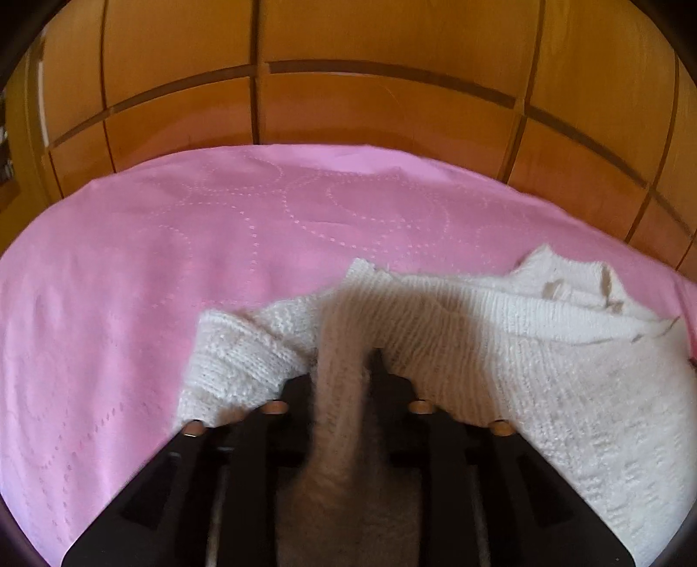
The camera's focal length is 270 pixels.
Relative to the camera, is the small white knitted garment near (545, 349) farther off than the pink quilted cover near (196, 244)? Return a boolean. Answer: false
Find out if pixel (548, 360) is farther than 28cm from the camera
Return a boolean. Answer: false
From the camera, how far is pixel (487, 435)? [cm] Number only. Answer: 6.5
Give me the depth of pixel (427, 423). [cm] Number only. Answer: 7.1
